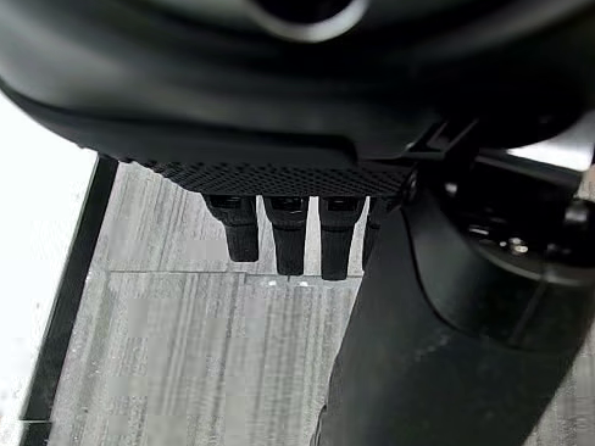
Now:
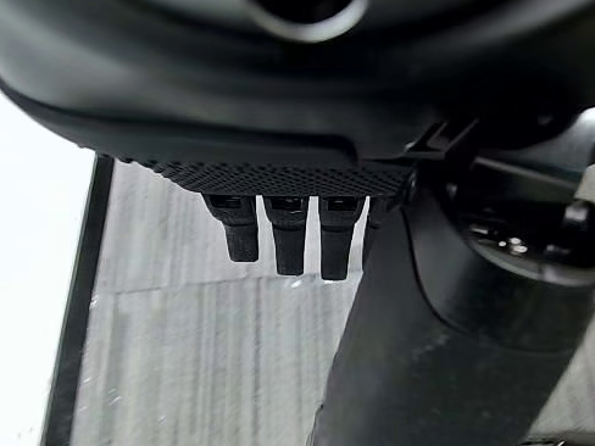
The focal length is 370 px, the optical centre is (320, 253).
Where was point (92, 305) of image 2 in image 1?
[87, 278]
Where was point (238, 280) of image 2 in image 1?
[219, 273]
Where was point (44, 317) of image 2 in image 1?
[38, 287]
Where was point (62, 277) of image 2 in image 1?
[60, 251]
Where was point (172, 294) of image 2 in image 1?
[158, 278]
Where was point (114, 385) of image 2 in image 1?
[95, 358]
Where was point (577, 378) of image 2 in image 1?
hidden
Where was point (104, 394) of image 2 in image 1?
[86, 365]
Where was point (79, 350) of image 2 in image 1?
[70, 321]
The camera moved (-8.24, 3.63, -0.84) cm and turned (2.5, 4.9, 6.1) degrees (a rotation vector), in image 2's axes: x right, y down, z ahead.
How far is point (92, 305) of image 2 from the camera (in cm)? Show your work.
Match in image 1: (87, 278)
Lens distortion: small
Without the rotation = (87, 278) rotated by (-2.5, -4.9, -6.1) degrees = (44, 324)
Disparity in x = 44 - 92 = -48 px
Pixels from centre = 44 - 320 = -276 px
Depth = (focal length · move right - pixels from centre · move ahead) / disparity = (370 · (-8.24) - (-276) · (-0.84)) / (-48) = (-3048.8 - 231.84) / (-48) = -3280.64 / (-48) = 68.3 cm
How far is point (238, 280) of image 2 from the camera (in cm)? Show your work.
Match in image 1: (219, 273)
Lens distortion: small
Without the rotation = (219, 273) rotated by (-2.5, -4.9, -6.1) degrees = (187, 303)
Disparity in x = 187 - 238 = -51 px
Pixels from centre = 187 - 320 = -133 px
Depth = (focal length · move right - pixels from centre · move ahead) / disparity = (370 · (-8.24) - (-133) · (-0.84)) / (-51) = (-3048.8 - 111.72) / (-51) = -3160.52 / (-51) = 62.0 cm
